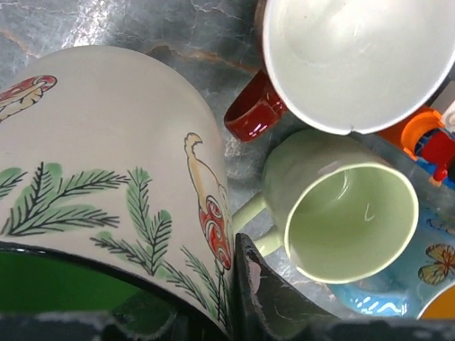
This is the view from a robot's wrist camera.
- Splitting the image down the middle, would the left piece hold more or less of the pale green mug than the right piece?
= less
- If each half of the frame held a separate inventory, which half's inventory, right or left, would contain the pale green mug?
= right
